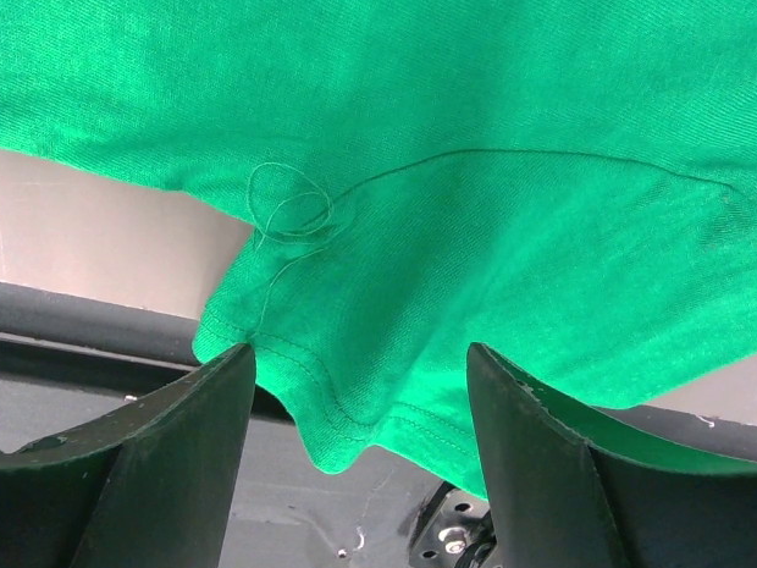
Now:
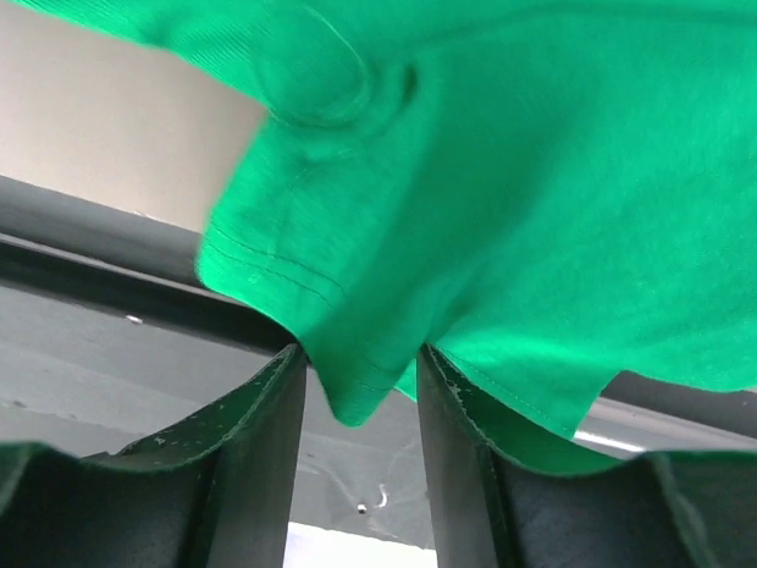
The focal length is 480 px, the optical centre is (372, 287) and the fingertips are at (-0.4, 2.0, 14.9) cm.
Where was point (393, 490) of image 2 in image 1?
[369, 531]
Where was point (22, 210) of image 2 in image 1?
[25, 311]
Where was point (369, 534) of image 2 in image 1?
out of view
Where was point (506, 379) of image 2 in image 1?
[462, 423]
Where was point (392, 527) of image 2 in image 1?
[371, 567]
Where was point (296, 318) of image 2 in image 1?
[278, 382]
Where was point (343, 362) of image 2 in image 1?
[321, 416]
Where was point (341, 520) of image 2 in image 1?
out of view
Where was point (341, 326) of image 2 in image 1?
[318, 387]
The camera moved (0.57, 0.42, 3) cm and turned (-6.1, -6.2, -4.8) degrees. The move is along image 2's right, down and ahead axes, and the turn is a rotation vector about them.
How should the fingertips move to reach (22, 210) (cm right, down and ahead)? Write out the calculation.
Match in image 1: (25, 311)
Lens distortion: small
With the camera's turn undone = (25, 311) rotated by (6.1, 6.2, 4.8) degrees = (99, 235)
Parallax in x = 99 - 22 = 77 px
Pixels from centre = 99 - 372 = -273 px
Depth = (focal length * move right - pixels from centre * move ahead) / parallax = (480 * 0.57 - (-273) * 3) / 77 = (273.6 - (-819)) / 77 = 1092.6 / 77 = 14.2 cm
Right of the camera = (x - centre x) * depth / focal length = (22 - 372) * 14.2 / 480 = -10.4 cm
Down from the camera = (y - centre y) * depth / focal length = (210 - 287) * 14.2 / 480 = -2.3 cm
Offset = (right, down, depth) - fingertips = (-10.4, -2.3, 14.2) - (-0.4, 2.0, 14.9) = (-10.0, -4.3, -0.7) cm
Is that point where the fingertips would close? no
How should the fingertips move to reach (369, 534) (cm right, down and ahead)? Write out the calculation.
Match in image 1: out of view, so can't triangulate
Depth ≈ 22.8 cm
Right of the camera = (x - centre x) * depth / focal length = (369 - 372) * 22.8 / 480 = -0.1 cm
Down from the camera = (y - centre y) * depth / focal length = (534 - 287) * 22.8 / 480 = 11.7 cm
Offset = (right, down, depth) - fingertips = (-0.1, 11.7, 22.8) - (-0.4, 2.0, 14.9) = (0.3, 9.7, 7.9) cm
Is that point where the fingertips would close? no
